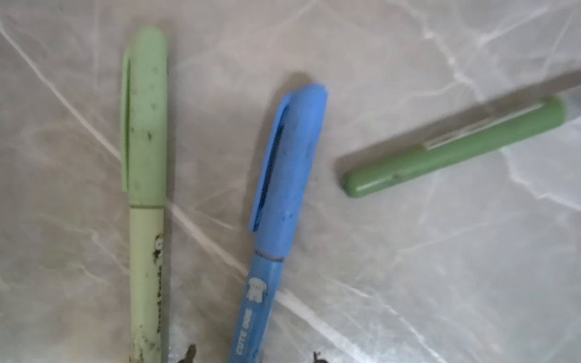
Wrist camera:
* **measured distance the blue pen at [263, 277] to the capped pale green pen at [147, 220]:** 4.5 cm
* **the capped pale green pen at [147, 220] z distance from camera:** 10.2 cm
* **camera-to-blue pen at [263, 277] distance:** 10.7 cm
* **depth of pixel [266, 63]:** 12.1 cm
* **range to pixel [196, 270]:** 11.4 cm
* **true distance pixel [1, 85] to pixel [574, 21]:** 22.1 cm
